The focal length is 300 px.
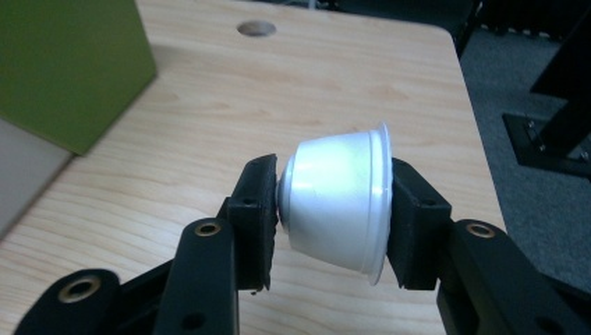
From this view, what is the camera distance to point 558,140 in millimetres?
1123

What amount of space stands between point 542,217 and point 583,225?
118 mm

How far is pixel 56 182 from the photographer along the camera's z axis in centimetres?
21.0

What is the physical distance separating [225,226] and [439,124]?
25.3 centimetres

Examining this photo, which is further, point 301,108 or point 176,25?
point 176,25

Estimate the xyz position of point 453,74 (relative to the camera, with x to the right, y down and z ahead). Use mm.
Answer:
(174, -101, 331)

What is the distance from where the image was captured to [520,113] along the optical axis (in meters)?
1.348

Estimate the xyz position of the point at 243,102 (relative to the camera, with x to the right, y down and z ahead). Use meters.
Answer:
(-0.048, -0.060, 0.280)

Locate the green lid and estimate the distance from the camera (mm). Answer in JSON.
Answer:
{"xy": [63, 70], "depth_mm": 195}

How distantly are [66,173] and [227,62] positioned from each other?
7.39 inches

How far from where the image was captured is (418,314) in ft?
0.535

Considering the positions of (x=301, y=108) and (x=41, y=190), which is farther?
(x=301, y=108)

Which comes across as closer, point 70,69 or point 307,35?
point 70,69

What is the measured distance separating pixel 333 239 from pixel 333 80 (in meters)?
0.252

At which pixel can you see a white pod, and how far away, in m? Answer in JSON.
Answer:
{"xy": [338, 203], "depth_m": 0.085}

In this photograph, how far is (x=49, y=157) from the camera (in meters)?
0.201

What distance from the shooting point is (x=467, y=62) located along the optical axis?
164.5cm

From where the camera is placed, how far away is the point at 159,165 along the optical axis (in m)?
0.225

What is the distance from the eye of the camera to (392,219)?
0.085 metres
